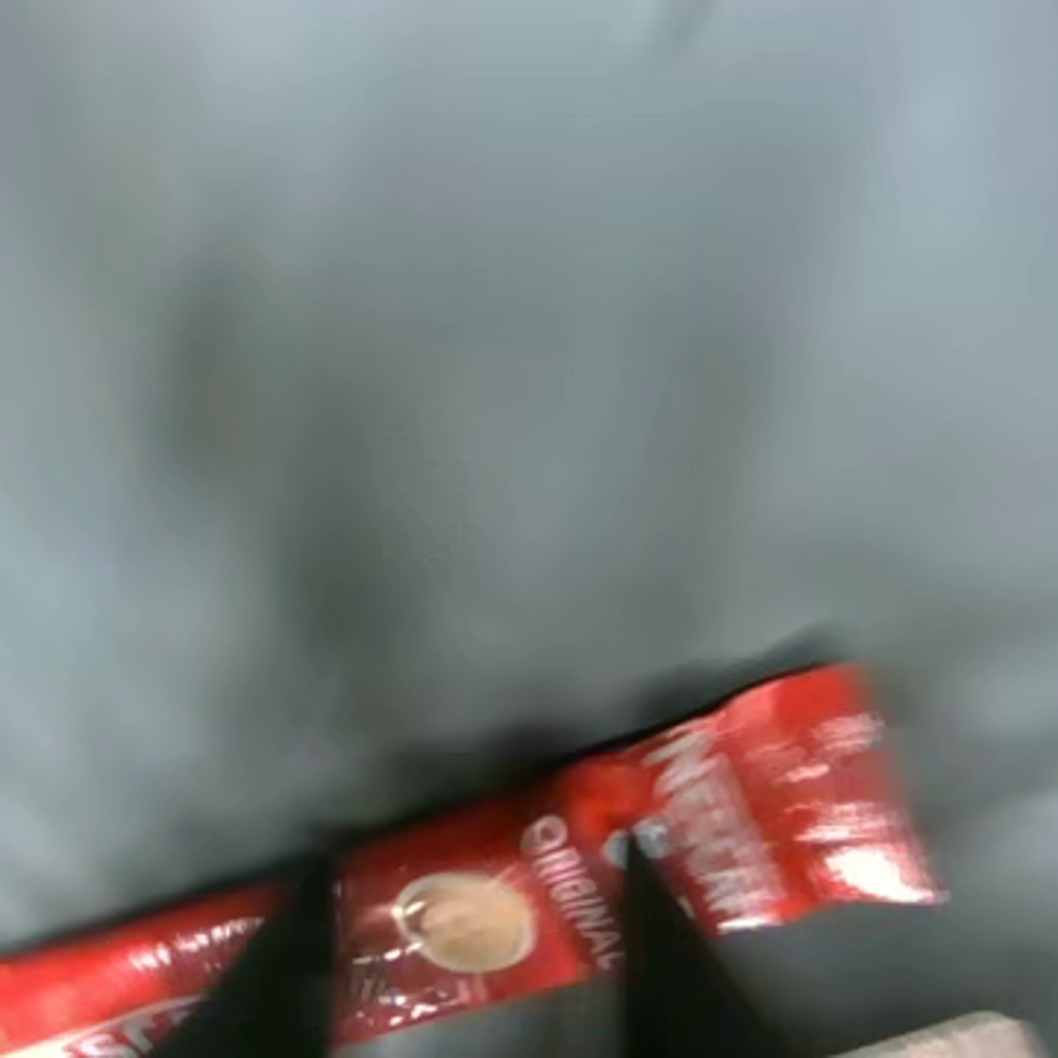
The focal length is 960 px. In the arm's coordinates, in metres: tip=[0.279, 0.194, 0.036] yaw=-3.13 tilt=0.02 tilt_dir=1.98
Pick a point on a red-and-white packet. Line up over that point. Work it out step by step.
Red-and-white packet: pixel (747, 794)
Where the gripper would land: (476, 758)
Offset right in the image ≈ 0.030 m
Offset up in the image ≈ 0.000 m
Image right, in the arm's axes = (cos(yaw), sin(yaw)) = (cos(-3.13), sin(-3.13)) = (-1.000, -0.012)
Image up, in the arm's axes = (-sin(yaw), cos(yaw)) = (0.012, -1.000)
Move = offset right · image right + offset up · image up = 0.030 · (-1.000, -0.012) + 0.000 · (0.012, -1.000) = (-0.030, 0.000) m
New position = tip + move = (0.279, 0.194) + (-0.030, 0.000) = (0.249, 0.194) m
Distance to move = √((-0.030)² + 0.000²) = 0.030 m
Lined up before moving (within 0.02 m)? 0.030 ≥ 0.02, so no
